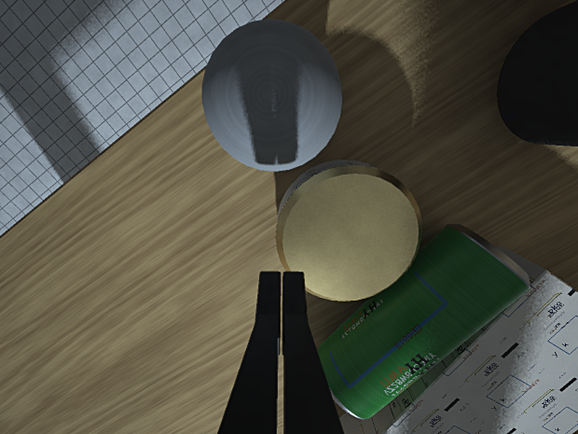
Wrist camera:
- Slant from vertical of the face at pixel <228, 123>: 53 degrees
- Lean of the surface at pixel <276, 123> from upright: 68 degrees
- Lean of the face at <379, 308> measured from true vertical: 10 degrees
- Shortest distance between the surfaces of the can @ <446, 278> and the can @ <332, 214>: 0.5 cm
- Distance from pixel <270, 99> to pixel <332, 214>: 7.1 cm
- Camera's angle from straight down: 18 degrees
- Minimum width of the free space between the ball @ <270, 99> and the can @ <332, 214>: 0.9 cm
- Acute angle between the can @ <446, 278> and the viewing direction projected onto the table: 41 degrees
